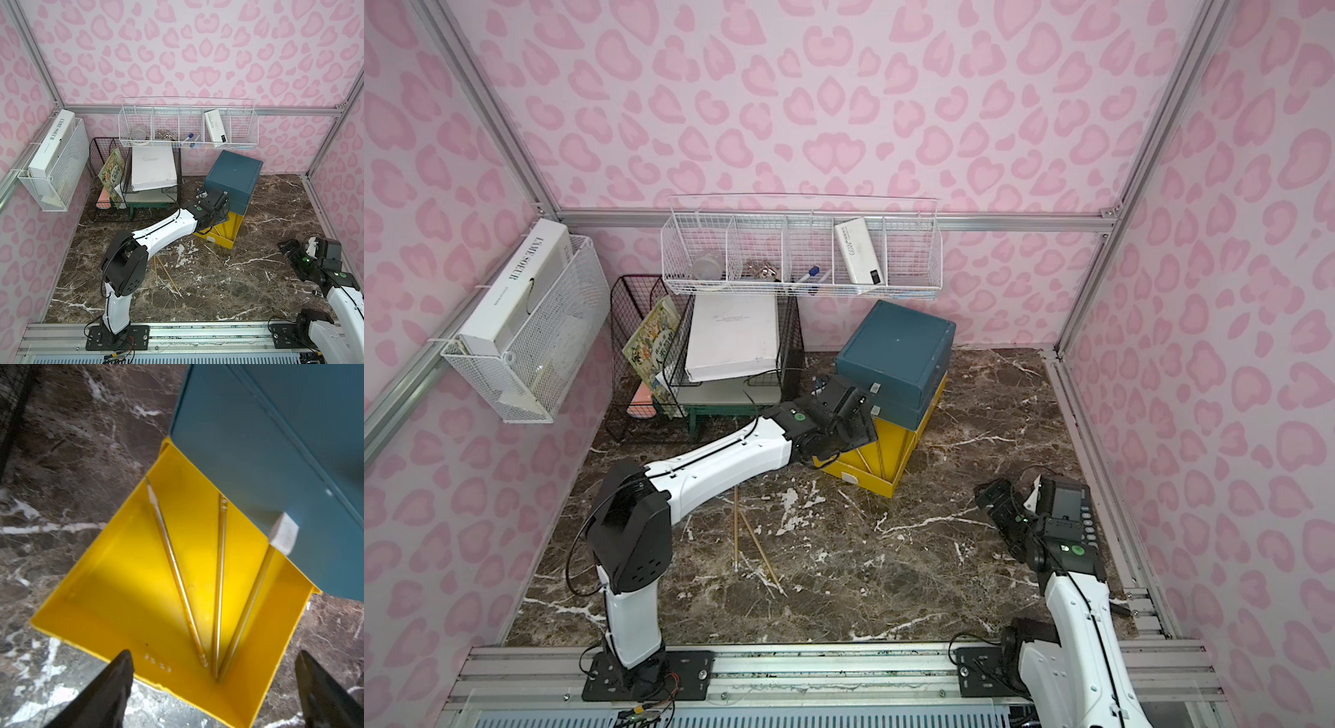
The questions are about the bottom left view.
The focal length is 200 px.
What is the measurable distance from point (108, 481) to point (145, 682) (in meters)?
0.167

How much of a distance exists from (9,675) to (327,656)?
1.186 feet

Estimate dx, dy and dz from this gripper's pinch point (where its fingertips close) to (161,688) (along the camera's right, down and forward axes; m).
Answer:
(-0.029, 0.044, 0.055)

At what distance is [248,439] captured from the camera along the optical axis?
9.8 cm

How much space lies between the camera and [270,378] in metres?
0.072

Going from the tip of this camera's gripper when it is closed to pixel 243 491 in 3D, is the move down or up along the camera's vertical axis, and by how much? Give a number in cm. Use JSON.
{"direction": "up", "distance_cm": 8.5}

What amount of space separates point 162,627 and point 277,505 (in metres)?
0.160

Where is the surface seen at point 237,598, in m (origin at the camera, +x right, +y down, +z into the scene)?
(0.067, 0.058, 0.234)

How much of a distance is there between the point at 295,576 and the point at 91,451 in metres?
0.243

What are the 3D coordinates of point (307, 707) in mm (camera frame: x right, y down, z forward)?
(52, 63, 77)

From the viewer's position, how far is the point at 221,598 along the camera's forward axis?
230mm

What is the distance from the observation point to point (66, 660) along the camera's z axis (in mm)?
196

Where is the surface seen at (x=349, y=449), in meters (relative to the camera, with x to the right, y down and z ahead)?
(0.065, -0.035, 0.069)

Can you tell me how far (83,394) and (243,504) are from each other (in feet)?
0.609

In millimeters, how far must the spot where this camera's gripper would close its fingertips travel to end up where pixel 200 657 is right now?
142

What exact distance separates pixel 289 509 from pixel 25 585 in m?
0.215

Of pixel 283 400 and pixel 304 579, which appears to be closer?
pixel 283 400

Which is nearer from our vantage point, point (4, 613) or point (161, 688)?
point (161, 688)

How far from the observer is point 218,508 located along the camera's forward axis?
9.17 inches

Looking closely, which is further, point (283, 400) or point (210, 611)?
point (210, 611)

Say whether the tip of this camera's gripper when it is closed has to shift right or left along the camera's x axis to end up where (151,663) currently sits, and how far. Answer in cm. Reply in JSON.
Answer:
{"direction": "left", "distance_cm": 3.9}

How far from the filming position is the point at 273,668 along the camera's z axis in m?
0.177

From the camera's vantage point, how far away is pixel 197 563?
22.5 centimetres

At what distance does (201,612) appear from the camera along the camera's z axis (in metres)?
0.225

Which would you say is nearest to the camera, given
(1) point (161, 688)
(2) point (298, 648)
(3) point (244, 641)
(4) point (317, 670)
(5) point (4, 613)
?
(4) point (317, 670)

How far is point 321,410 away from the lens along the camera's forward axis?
67 millimetres

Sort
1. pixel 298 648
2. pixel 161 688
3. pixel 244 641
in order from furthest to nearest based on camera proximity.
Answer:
1. pixel 298 648
2. pixel 244 641
3. pixel 161 688
